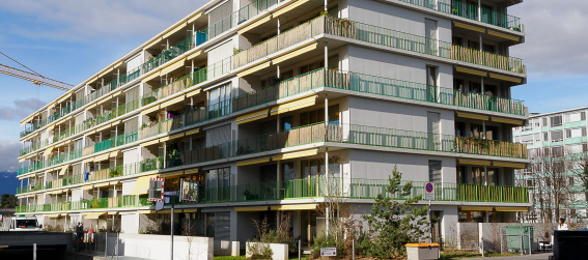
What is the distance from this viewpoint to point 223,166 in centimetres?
3994

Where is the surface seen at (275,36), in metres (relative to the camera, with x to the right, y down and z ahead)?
(-1.08, -5.39, 35.87)

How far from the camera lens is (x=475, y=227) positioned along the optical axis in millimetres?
32562

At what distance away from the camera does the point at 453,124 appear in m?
36.7

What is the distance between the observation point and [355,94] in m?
32.2

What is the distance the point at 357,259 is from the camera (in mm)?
25863

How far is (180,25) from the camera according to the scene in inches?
1843

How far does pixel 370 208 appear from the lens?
31.7m

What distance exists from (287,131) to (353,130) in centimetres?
436

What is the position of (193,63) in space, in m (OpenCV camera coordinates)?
(-7.42, -4.89, 45.81)

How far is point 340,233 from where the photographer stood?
1069 inches

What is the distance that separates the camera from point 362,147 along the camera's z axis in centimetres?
3183

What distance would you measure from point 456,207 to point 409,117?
5897 millimetres

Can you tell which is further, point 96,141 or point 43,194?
point 43,194

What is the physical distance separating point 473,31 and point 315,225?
16.6m

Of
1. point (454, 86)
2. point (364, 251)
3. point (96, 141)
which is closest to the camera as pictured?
point (364, 251)

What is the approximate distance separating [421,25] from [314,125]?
9774mm

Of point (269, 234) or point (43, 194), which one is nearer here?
point (269, 234)

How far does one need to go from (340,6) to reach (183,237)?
16.4 m

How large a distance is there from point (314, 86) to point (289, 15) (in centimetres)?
630

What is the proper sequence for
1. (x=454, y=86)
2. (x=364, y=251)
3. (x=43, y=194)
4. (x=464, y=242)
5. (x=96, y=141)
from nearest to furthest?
(x=364, y=251) → (x=464, y=242) → (x=454, y=86) → (x=96, y=141) → (x=43, y=194)

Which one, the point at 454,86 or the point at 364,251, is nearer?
the point at 364,251

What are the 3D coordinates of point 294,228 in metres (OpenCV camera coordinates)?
(0.00, 5.45, 34.21)
